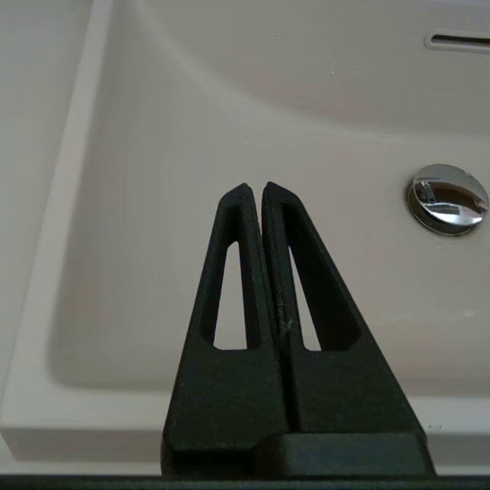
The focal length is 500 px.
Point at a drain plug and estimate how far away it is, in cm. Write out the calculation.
Position in the image: (448, 198)
Opposite edges: (415, 173), (476, 227)
Apparent size = sqrt((476 - 415)**2 + (227 - 173)**2) = 81 px
True size ~ 6.4 cm
Depth = focal length * true size / apparent size = 500 * 6.4 / 81 = 39.5 cm
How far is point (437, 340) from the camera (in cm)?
34.6
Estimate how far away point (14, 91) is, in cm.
42.5
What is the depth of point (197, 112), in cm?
42.1
